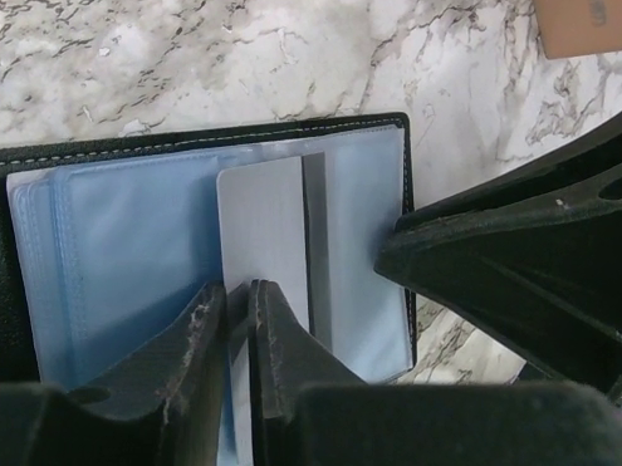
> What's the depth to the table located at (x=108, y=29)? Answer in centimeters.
Roughly 12.8 centimeters.
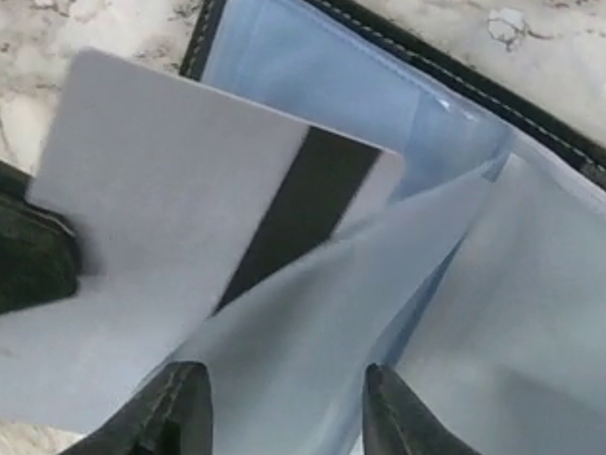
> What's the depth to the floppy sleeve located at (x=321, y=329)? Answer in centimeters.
Roughly 16.5 centimeters.
